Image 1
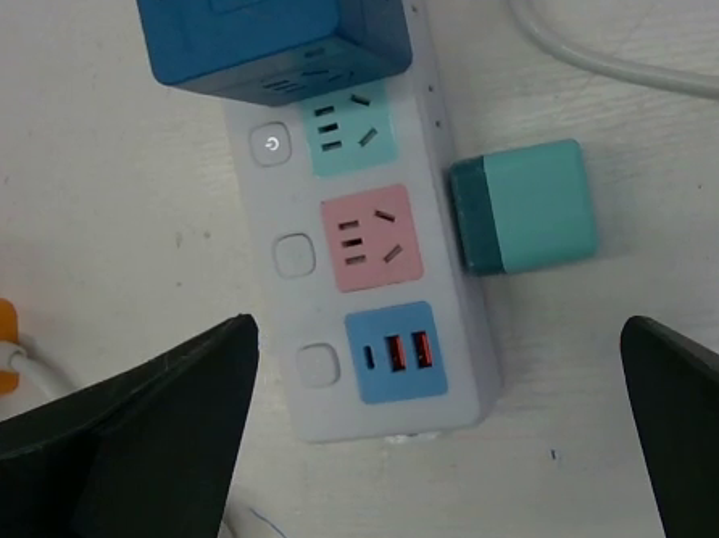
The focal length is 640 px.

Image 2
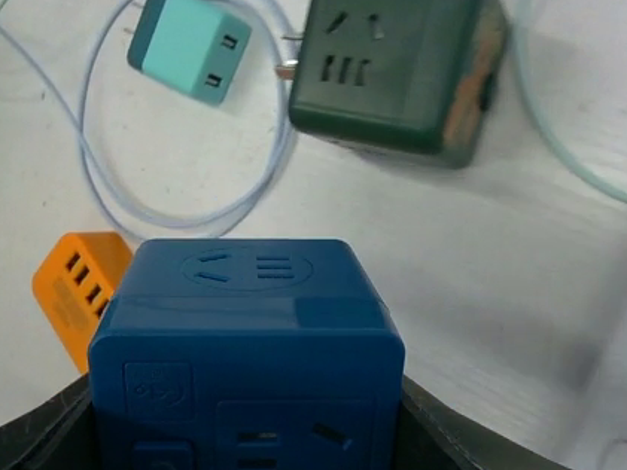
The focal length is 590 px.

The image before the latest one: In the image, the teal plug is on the right.
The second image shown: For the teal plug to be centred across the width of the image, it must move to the right.
